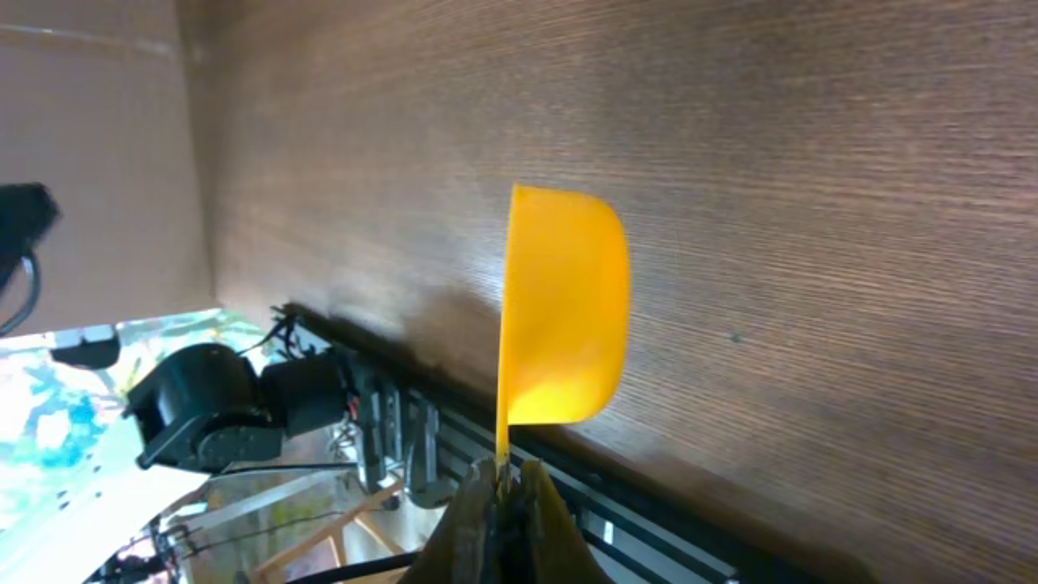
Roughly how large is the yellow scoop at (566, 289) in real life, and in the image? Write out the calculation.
True span: about 5.3 cm
Edges: (557, 423), (573, 191)
Span in pixels = sqrt((573 - 557)^2 + (423 - 191)^2) = 233 px
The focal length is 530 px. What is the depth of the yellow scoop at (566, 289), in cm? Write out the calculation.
Distance = focal length * true span / span in pixels = 530 * 5.3 / 233 = 12.1 cm
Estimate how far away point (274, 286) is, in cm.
65.5
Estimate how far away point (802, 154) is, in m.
0.190
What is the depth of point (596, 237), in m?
0.119
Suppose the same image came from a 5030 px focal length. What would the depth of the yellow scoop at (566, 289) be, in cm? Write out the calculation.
Distance = focal length * true span / span in pixels = 5030 * 5.3 / 233 = 114.4 cm
